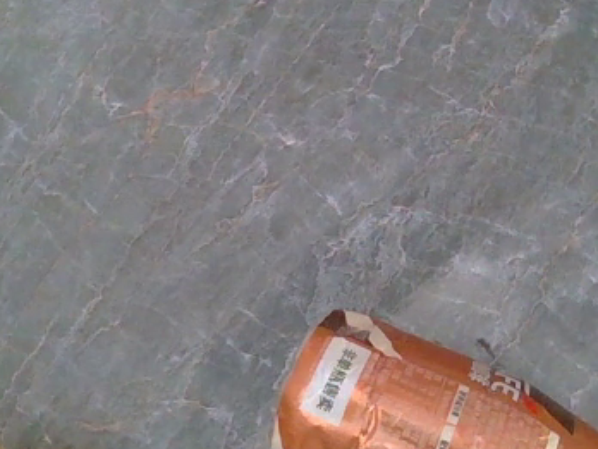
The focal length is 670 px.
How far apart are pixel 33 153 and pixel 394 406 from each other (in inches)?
9.88

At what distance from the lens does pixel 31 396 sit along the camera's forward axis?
313 mm

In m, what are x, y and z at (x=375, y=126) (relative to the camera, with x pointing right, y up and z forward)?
(0.036, 0.045, 0.314)

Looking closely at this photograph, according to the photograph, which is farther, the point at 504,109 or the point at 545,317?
the point at 504,109

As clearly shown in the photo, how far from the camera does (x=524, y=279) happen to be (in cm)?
27.1

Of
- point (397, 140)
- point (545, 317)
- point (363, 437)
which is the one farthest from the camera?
point (397, 140)

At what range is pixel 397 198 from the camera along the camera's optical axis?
0.298m

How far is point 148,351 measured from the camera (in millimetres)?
305

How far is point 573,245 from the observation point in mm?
271

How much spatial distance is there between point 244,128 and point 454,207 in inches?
4.35

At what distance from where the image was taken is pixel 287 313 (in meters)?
0.293

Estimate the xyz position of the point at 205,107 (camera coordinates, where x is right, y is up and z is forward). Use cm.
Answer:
(-4.7, 5.9, 34.3)

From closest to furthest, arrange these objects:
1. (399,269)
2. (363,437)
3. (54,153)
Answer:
(363,437)
(399,269)
(54,153)

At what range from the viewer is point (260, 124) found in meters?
0.331

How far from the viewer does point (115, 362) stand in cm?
30.8

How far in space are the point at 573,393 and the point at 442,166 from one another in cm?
10.9

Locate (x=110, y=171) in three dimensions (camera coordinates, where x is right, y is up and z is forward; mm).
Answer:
(-96, 27, 346)

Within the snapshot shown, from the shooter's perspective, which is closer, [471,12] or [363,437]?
[363,437]

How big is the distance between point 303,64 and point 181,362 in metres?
0.156

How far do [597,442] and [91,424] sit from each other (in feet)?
0.687

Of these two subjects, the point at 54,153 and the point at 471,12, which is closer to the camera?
the point at 471,12

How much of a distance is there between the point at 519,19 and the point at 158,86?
0.183m

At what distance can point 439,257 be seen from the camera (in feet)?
0.931
